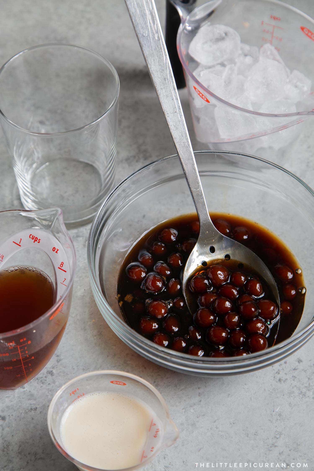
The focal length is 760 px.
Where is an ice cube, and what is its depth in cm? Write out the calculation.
Pixel: (214, 44)
Edges: (188, 50), (240, 39)
Size in the image = √((240 − 188)² + (50 − 39)²) = 53 px
Physical size ≈ 3.7 cm
Distance = focal length × physical size ÷ size in the image = 760 × 3.7 ÷ 53 = 53.1 cm
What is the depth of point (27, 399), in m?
0.449
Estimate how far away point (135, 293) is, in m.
0.459
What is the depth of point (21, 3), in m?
0.640
